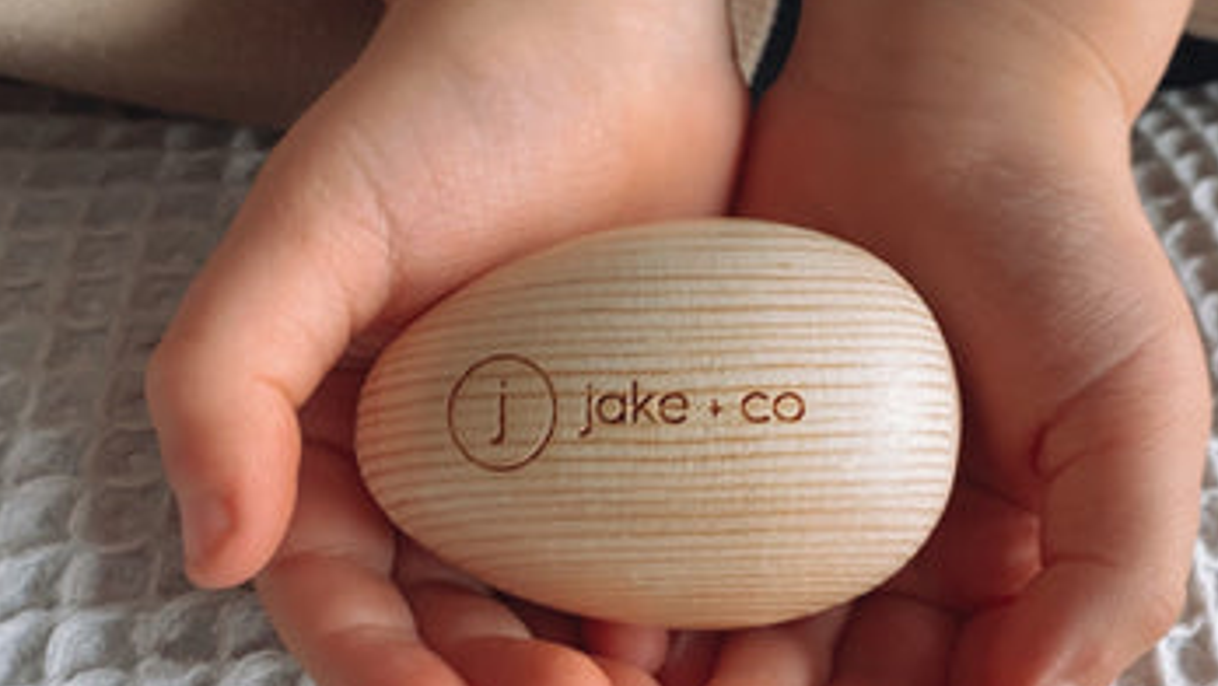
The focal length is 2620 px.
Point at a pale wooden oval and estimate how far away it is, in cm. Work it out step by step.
Pixel: (673, 425)
Edge pixels: (358, 432), (953, 418)
Size in the image = √((953 − 358)² + (432 − 418)²) = 595 px
Actual size ≈ 7.0 cm
Distance = focal length × actual size ÷ size in the image = 2620 × 7.0 ÷ 595 = 30.8 cm
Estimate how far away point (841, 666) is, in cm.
31.9
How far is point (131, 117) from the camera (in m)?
0.402
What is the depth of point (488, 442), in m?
0.310
